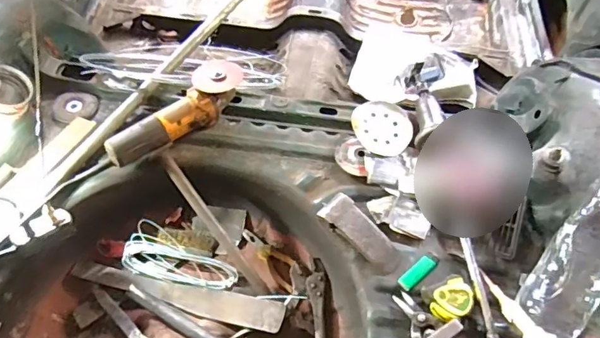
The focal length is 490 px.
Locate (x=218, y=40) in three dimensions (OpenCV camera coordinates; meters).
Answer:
(-0.253, -0.399, 1.532)

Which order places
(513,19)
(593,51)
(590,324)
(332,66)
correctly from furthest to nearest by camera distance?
(513,19) > (332,66) > (593,51) > (590,324)

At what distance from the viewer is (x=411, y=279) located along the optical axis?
821 millimetres

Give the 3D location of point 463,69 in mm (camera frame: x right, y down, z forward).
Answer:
(493, -300, 1471)

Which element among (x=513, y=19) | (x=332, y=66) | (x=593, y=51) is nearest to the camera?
(x=593, y=51)

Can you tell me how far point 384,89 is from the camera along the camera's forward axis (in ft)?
4.69

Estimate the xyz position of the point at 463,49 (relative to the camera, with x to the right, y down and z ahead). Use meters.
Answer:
(0.507, -0.370, 1.515)

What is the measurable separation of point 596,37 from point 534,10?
48.3cm

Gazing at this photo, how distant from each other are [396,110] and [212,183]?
393 mm

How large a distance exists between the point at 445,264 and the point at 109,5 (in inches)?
51.42

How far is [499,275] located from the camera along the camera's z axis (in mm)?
845

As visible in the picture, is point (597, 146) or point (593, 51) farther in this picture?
point (593, 51)

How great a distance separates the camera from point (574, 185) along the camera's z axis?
0.78m

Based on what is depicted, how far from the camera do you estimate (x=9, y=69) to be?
868 mm

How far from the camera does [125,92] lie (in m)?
1.04

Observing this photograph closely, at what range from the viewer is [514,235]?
82.9 cm

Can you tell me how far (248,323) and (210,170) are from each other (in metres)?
0.29

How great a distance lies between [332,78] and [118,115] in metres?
0.67

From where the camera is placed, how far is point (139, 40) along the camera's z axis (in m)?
1.55

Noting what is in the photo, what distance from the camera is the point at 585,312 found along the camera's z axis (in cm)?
72.9

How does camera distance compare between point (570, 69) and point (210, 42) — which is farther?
point (210, 42)

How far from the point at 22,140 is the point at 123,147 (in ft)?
0.60
